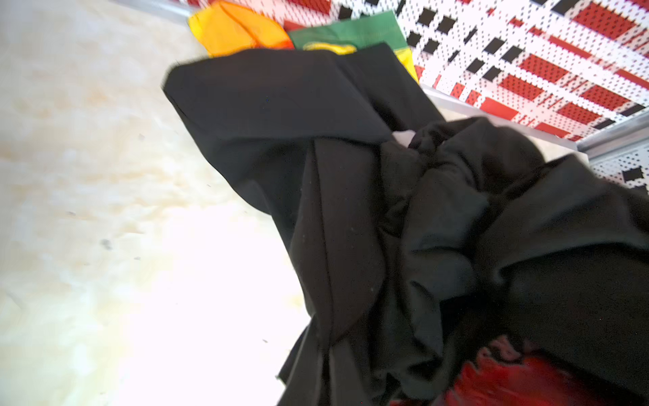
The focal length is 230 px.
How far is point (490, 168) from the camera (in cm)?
13.7
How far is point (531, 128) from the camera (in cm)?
42.2
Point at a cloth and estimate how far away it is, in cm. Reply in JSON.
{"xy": [226, 26], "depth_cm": 28.0}
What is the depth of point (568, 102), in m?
0.369
